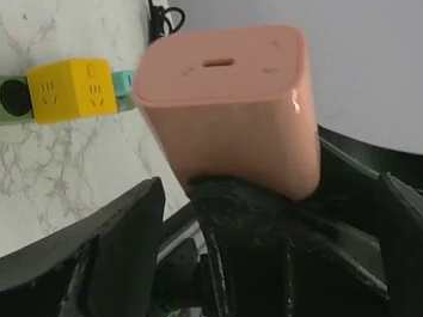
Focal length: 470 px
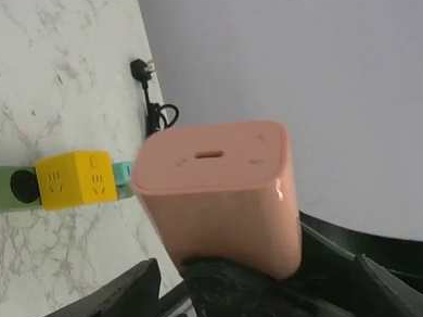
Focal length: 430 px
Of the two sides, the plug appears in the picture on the left.
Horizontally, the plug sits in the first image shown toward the left.
